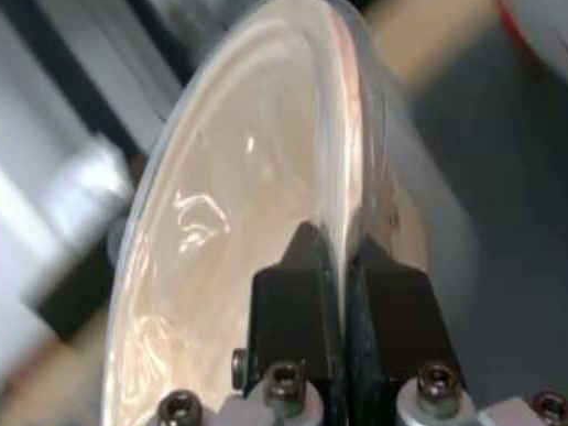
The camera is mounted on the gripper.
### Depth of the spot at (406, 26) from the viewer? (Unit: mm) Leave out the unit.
605

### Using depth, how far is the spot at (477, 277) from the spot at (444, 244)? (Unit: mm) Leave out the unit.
38

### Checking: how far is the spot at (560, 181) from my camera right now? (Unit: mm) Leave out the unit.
263

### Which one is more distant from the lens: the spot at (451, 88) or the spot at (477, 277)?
spot at (451, 88)

